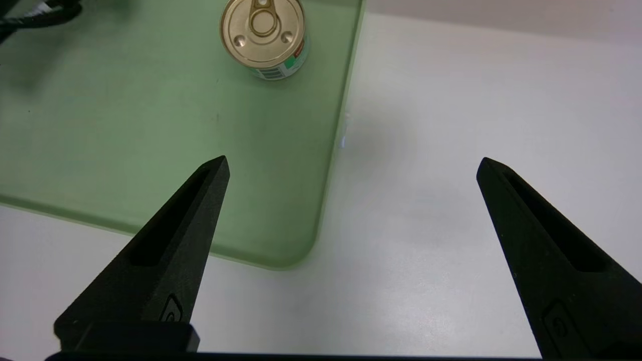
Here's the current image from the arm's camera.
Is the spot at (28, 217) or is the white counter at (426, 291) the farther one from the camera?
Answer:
The spot at (28, 217).
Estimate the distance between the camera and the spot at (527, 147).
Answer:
25.7 cm.
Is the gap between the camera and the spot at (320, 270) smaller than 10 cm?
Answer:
Nope.
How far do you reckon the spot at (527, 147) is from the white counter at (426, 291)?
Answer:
14.1 cm.
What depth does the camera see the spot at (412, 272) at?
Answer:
26.2 cm.
